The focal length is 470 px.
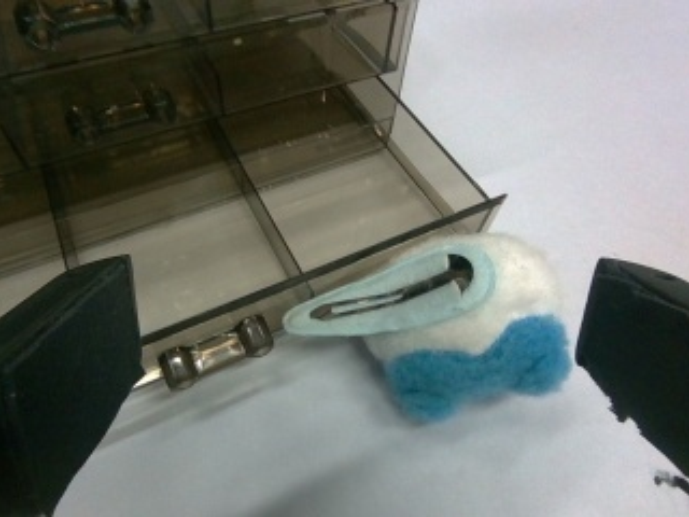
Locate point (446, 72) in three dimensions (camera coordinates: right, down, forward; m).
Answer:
(0.058, -0.107, 0.270)

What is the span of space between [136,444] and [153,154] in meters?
0.124

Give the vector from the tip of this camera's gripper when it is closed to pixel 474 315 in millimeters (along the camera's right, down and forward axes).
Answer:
(35, 10, 27)

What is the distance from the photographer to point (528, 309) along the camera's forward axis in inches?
5.59

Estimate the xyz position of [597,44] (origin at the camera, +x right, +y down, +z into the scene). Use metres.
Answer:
(0.158, -0.135, 0.302)

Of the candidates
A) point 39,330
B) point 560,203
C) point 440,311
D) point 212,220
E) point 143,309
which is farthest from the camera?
point 560,203

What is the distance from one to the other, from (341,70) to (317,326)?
0.346 ft

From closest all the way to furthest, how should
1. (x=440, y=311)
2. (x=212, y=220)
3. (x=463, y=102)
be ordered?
(x=440, y=311)
(x=212, y=220)
(x=463, y=102)

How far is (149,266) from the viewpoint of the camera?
178 millimetres

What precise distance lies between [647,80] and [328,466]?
0.282 m

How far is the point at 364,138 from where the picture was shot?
0.227 metres

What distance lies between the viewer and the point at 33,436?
0.058 m

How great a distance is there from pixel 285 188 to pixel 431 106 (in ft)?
0.320

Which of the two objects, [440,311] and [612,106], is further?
[612,106]

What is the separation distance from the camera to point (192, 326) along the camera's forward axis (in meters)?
0.133

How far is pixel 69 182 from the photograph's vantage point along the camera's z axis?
18.9 centimetres

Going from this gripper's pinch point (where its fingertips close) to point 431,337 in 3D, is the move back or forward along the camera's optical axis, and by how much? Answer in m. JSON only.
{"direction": "forward", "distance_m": 0.029}

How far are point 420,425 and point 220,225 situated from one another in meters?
0.110

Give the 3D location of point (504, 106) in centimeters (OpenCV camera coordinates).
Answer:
(8.6, -8.2, 25.6)

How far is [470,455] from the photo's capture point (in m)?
0.149

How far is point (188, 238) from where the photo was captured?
18.7 cm

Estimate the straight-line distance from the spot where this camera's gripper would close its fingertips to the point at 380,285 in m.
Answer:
0.043

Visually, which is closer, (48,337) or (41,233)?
(48,337)

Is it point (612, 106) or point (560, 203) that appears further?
point (612, 106)

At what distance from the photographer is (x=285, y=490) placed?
137 mm

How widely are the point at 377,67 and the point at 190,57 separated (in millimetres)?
80

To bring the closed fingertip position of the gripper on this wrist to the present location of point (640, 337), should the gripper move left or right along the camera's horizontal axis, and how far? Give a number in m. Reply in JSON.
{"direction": "right", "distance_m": 0.045}
